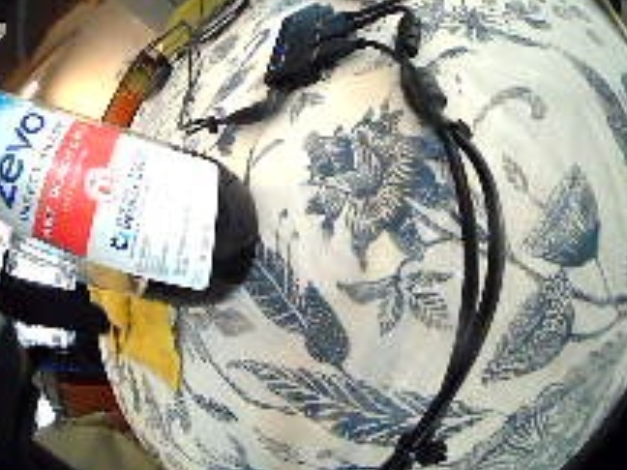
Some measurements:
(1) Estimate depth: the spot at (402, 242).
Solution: About 9.0 cm from the camera.
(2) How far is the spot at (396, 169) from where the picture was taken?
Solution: Its depth is about 9.5 cm.
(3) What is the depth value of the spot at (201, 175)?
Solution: It's 9.8 cm away.
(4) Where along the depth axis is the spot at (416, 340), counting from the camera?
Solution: Depth: 8.0 cm.
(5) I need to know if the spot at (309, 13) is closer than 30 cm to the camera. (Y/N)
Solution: Y
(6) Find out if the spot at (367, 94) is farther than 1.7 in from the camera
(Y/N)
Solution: Y
